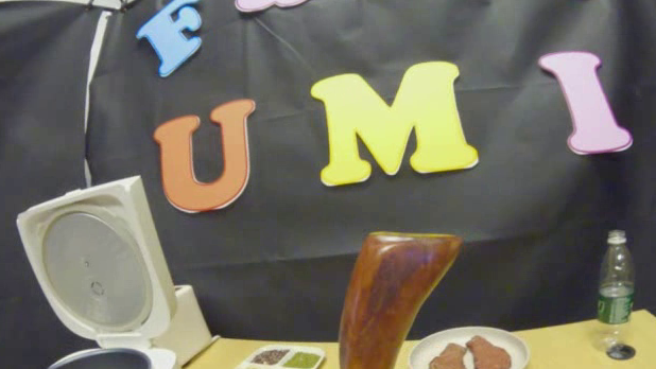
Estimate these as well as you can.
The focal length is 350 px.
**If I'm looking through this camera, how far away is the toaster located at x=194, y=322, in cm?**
67.8 centimetres.

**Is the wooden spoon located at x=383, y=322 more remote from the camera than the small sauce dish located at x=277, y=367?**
No.

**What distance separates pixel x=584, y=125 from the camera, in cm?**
61.9 centimetres.

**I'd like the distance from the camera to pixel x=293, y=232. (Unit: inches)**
30.7 inches.

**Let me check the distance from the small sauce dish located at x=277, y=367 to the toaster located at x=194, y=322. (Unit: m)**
0.256 metres.

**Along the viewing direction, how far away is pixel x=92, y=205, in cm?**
36.4 centimetres.

